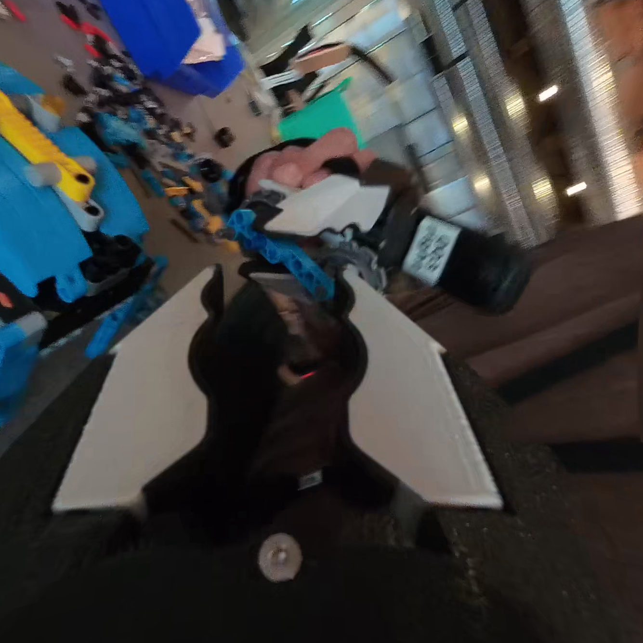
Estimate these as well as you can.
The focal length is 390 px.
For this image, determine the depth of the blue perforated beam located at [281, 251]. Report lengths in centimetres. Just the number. 16
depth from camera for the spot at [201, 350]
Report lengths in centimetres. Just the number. 9
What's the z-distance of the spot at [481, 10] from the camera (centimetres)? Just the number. 460
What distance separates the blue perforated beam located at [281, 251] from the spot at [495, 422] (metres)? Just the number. 0.11
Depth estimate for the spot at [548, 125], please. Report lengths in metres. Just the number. 4.82
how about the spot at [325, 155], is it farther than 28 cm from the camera no
